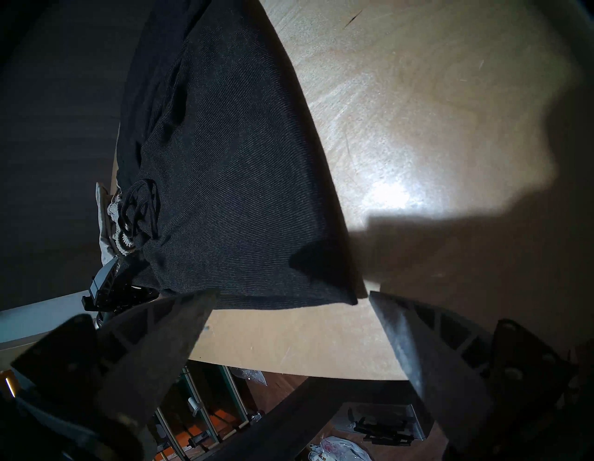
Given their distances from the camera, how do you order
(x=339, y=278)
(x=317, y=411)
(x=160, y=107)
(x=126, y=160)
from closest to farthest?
1. (x=339, y=278)
2. (x=160, y=107)
3. (x=126, y=160)
4. (x=317, y=411)

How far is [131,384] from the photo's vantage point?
0.055 metres

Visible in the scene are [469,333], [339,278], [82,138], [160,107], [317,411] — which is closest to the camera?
[469,333]

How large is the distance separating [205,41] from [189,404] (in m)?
2.339

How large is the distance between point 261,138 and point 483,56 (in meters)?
0.134

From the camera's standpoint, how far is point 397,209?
111mm

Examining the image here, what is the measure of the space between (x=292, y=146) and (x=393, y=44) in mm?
75

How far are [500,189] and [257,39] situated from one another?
166mm

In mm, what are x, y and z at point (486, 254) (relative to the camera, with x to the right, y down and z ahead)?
(84, 11, 87)

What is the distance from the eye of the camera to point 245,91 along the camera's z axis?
15.5cm

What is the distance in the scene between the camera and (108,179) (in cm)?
133.8

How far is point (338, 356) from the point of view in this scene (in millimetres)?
152

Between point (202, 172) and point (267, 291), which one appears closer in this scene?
point (267, 291)

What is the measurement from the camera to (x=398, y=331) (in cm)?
8.4

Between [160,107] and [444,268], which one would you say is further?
[160,107]

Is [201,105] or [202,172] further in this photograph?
[202,172]

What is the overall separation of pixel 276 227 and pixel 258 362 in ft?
0.520

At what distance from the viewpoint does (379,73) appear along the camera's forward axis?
0.104 meters

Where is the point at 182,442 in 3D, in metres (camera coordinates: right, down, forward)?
(-0.935, 1.796, 1.518)

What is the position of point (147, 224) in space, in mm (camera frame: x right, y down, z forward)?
(-253, -9, 371)

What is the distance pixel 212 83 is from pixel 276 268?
0.154 m

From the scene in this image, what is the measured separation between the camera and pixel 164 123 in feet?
0.738

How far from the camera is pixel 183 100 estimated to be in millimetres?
213
